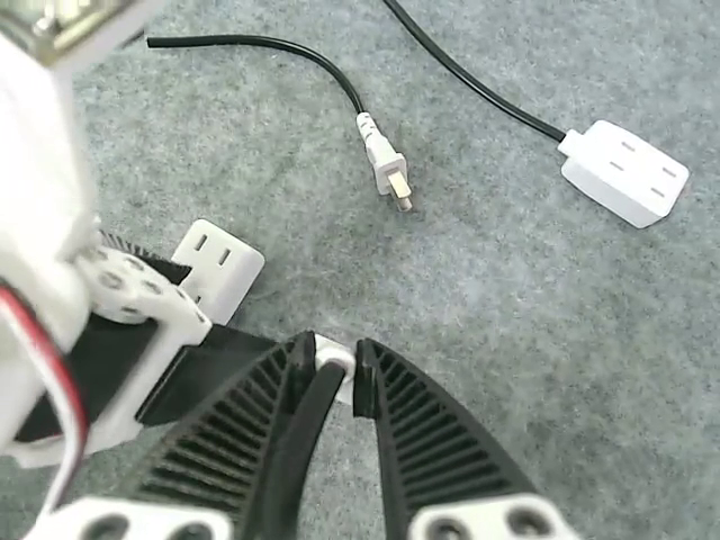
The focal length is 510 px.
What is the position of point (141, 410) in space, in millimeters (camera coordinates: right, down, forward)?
(-60, 36, 133)

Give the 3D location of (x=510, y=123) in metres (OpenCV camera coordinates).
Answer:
(0.071, -0.074, 0.257)

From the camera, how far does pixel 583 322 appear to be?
23.0 cm

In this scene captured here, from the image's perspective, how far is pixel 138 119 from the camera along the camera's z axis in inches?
9.57

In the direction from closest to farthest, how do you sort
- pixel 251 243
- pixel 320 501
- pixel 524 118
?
pixel 320 501, pixel 251 243, pixel 524 118

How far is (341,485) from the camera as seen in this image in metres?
0.205

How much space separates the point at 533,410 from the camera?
21.8 centimetres

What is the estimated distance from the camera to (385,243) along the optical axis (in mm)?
234

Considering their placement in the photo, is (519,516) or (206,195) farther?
(206,195)

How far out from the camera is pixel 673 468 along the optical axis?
0.705ft

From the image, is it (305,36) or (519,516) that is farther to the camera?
(305,36)

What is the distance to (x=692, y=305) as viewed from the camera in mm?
236

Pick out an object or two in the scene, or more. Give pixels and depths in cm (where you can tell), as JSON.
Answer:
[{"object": "loose plug", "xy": [385, 170], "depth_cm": 22.3}, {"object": "held plug", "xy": [334, 356]}]

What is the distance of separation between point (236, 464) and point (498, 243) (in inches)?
7.06

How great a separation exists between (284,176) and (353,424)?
0.386 feet

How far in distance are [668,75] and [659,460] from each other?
0.197 metres

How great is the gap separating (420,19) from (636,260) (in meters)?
0.165

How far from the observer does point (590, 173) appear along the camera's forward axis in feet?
0.774
